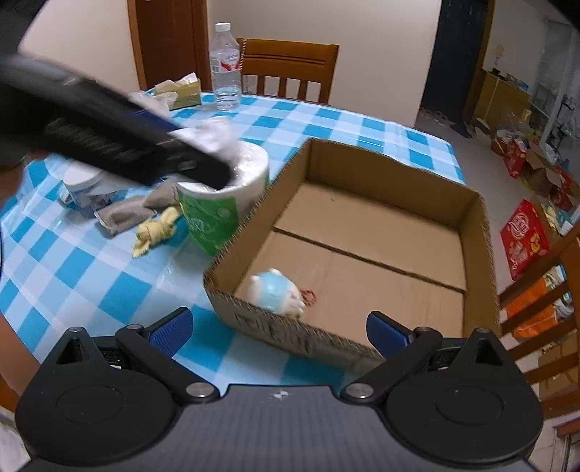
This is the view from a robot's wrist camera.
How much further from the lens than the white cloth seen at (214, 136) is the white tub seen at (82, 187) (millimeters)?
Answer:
158 mm
